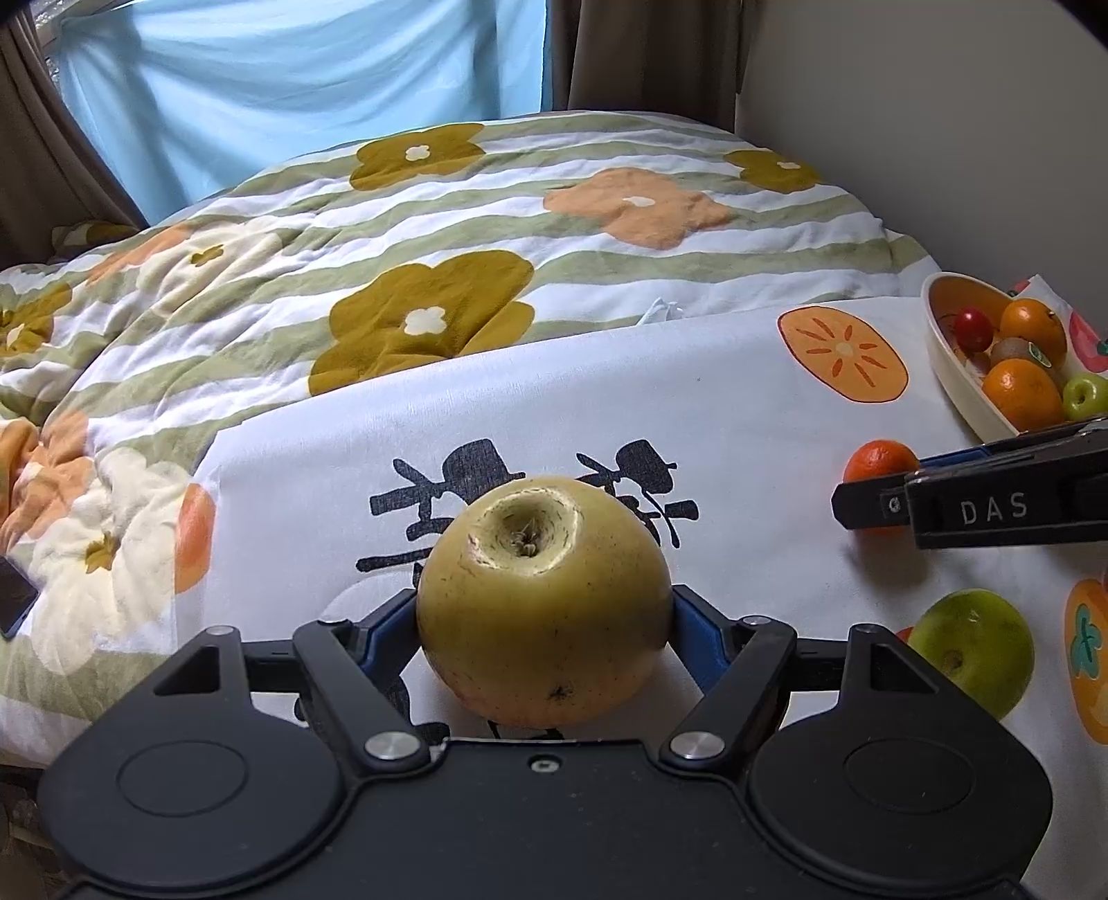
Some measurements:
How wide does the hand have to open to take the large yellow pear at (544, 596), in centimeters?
Roughly 6.3 centimeters.

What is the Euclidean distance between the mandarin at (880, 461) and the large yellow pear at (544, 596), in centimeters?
~15.2 centimeters

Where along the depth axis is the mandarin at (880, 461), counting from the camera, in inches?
Roughly 6.9 inches from the viewpoint.

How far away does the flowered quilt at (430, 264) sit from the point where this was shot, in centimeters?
Looks like 61.3 centimeters.

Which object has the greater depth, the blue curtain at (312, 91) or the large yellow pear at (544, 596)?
Farther: the blue curtain

